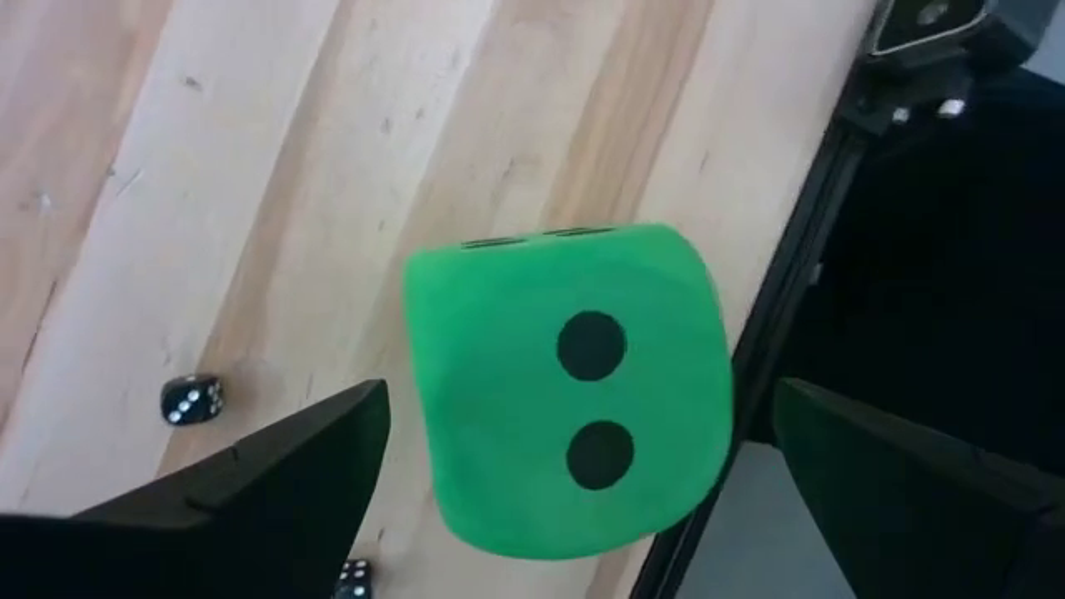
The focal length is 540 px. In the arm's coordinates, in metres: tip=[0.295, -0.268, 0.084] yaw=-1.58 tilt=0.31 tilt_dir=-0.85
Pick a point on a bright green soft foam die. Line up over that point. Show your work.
Bright green soft foam die: pixel (571, 348)
Going straight down, the gripper lands at: (565, 378)
Offset right in the picture: about 0.002 m
Offset up in the picture: about 0.007 m
Picture right, in the arm's axes = (cos(yaw), sin(yaw)) = (cos(-1.58), sin(-1.58)) = (-0.009, -1.000)
Picture up, in the arm's axes = (-sin(yaw), cos(yaw)) = (1.000, -0.009)
Move = offset right * picture right + offset up * picture up = 0.002 * (-0.009, -1.000) + 0.007 * (1.000, -0.009) = (0.007, -0.002) m
Goal = tip + move = (0.295, -0.268) + (0.007, -0.002) = (0.302, -0.270) m
Length of the move = sqrt(0.007^2 + (-0.002)^2) = 0.007 m
Lined up to begin with (within 0.02 m)? 0.007 < 0.02, so yes
